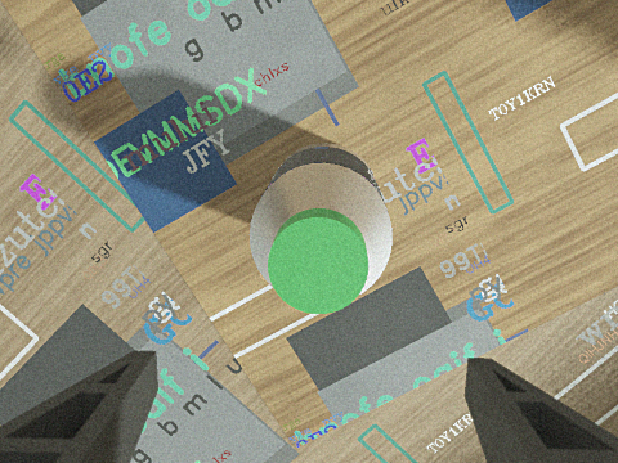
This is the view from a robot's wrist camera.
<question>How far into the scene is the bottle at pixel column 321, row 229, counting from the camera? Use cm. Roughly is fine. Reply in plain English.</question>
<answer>From where the picture was taken, the bottle at pixel column 321, row 229 is about 19 centimeters away.</answer>
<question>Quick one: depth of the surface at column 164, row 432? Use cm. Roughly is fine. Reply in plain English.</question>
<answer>The picture puts the surface at column 164, row 432 at a depth of 33 centimeters.</answer>
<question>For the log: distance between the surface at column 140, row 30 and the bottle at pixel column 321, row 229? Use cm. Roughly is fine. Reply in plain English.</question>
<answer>The 3D distance between the surface at column 140, row 30 and the bottle at pixel column 321, row 229 comes to 15 centimeters.</answer>
